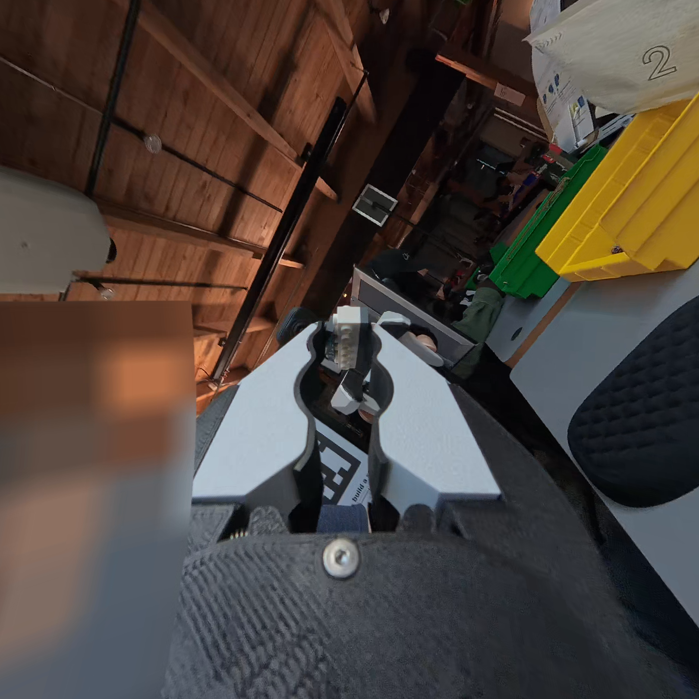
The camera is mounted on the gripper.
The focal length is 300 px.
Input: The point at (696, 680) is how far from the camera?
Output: It's roughly 16.5 centimetres from the lens.
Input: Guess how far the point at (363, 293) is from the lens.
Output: 72.1 centimetres.
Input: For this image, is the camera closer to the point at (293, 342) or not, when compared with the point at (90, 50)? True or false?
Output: True
